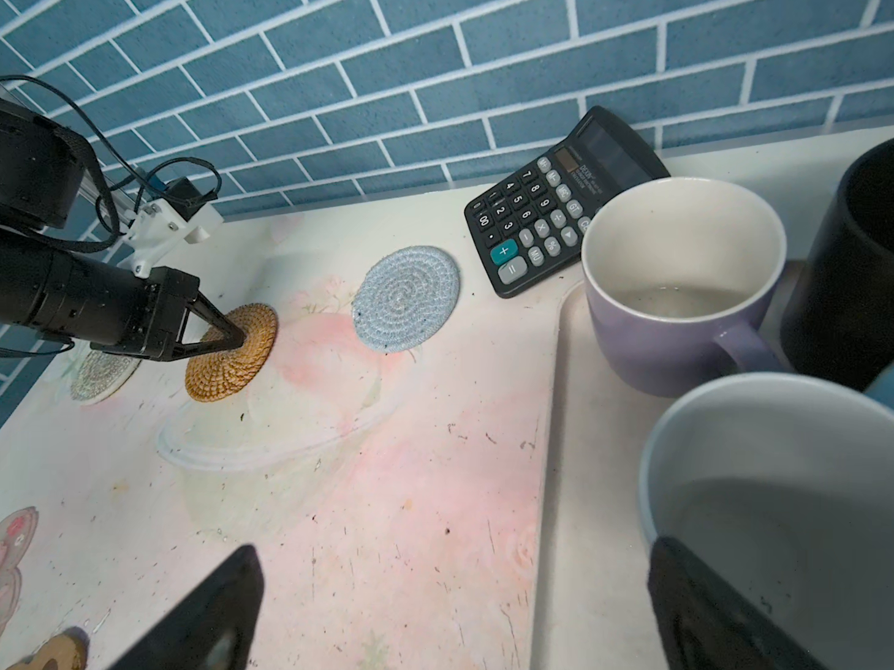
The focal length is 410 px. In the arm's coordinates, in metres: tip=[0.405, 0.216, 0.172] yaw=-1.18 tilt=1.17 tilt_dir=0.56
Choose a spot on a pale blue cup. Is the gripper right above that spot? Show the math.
Pale blue cup: pixel (807, 514)
Spot straight below the gripper: (560, 624)
Error right in the picture ≈ 0.113 m
Error up in the picture ≈ 0.029 m
Picture right, in the arm's axes = (cos(yaw), sin(yaw)) = (cos(-1.18), sin(-1.18)) = (0.381, -0.925)
Picture up, in the arm's axes = (-sin(yaw), cos(yaw)) = (0.925, 0.381)
Move = error right · picture right + error up · picture up = 0.113 · (0.381, -0.925) + 0.029 · (0.925, 0.381) = (0.070, -0.093) m
Goal = tip + move = (0.405, 0.216) + (0.070, -0.093) = (0.475, 0.123) m
Distance to move = √(0.070² + (-0.093)²) = 0.116 m
Lined up (within 0.02 m)? 0.116 ≥ 0.02, so no
